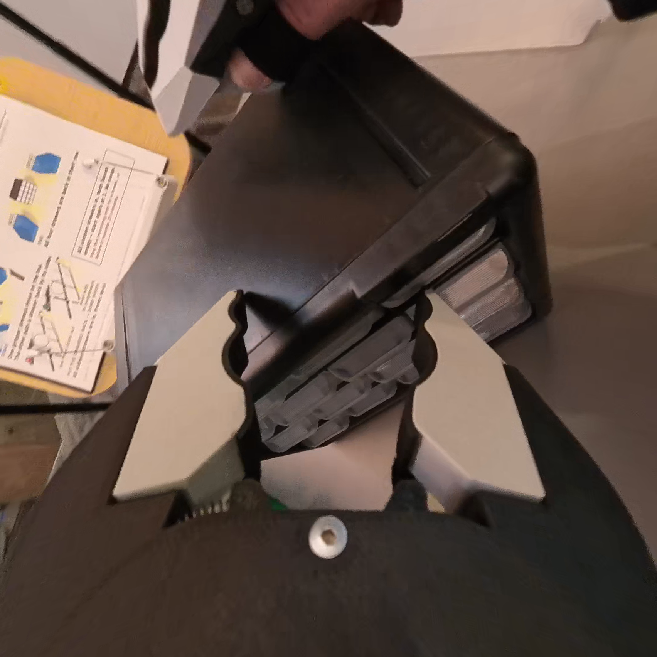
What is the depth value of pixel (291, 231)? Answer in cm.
Approx. 14.3 centimetres
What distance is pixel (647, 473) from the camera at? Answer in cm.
Approx. 20.9 centimetres
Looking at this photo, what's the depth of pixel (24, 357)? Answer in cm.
Approx. 35.3 centimetres
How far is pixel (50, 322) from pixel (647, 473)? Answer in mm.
Approx. 556 millimetres
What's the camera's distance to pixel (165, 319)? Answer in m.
Approx. 0.195 metres
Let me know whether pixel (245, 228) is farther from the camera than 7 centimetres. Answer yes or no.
Yes
